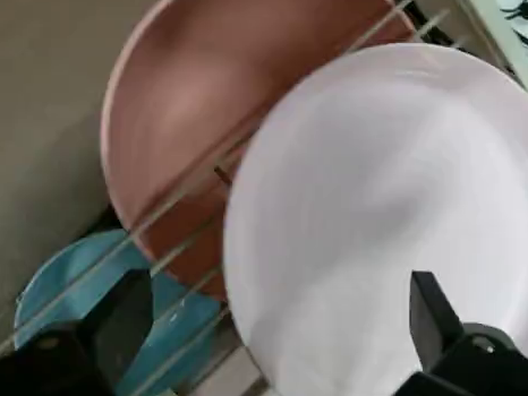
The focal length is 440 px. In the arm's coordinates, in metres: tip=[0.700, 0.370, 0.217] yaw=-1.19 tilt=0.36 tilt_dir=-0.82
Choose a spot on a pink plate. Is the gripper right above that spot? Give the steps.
Pink plate: at (407, 220)
Spot straight below the gripper: (259, 249)
Offset right in the image ≈ 0.075 m
Offset up in the image ≈ 0.009 m
Image right, in the arm's axes = (cos(yaw), sin(yaw)) = (cos(-1.19), sin(-1.19)) = (0.372, -0.928)
Image up, in the arm's axes = (-sin(yaw), cos(yaw)) = (0.928, 0.372)
Move = offset right × image right + offset up × image up = 0.075 × (0.372, -0.928) + 0.009 × (0.928, 0.372) = (0.036, -0.066) m
New position = tip + move = (0.700, 0.370) + (0.036, -0.066) = (0.736, 0.304) m
Distance to move = √(0.036² + (-0.066)²) = 0.075 m
Lined up (within 0.02 m)? 0.075 ≥ 0.02, so no
